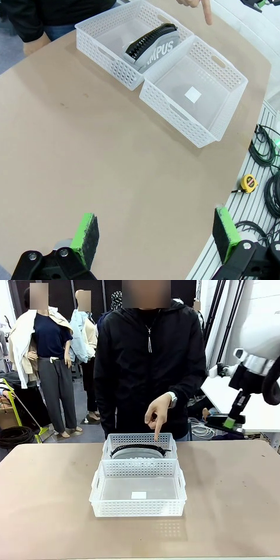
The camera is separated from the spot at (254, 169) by 74cm.
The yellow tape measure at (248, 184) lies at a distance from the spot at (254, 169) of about 12cm.
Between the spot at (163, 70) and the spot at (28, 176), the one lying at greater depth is the spot at (163, 70).
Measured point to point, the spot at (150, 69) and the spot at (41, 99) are 24cm apart.
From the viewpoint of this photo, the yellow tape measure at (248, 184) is 65cm away.
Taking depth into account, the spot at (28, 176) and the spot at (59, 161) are 7cm apart.
